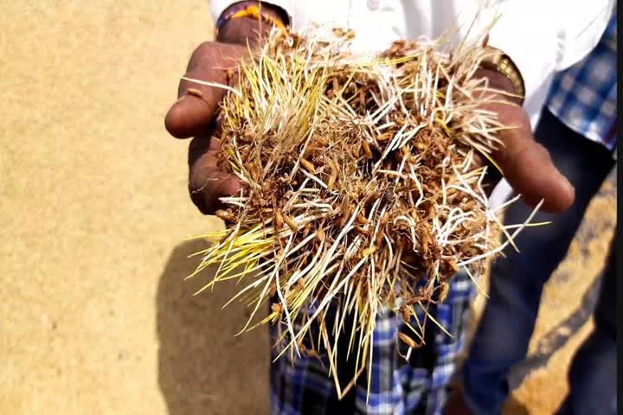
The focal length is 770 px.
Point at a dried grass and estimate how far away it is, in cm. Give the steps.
Location: (354, 186)
Edge pixels: (299, 352), (401, 43)
Size in the image = sqrt((401 - 299)**2 + (352 - 43)**2) = 325 px
Physical size ~ 16.7 cm
Depth = focal length * physical size / size in the image = 770 * 16.7 / 325 = 39.6 cm
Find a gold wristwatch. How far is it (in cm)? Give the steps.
Location: (504, 68)
Edge pixels: (484, 47), (524, 97)
Size in the image = sqrt((524 - 484)**2 + (97 - 47)**2) = 64 px
Physical size ~ 3.7 cm
Depth = focal length * physical size / size in the image = 770 * 3.7 / 64 = 44.5 cm
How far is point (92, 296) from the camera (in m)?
0.65
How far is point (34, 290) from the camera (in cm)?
64.9
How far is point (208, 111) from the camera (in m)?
0.42
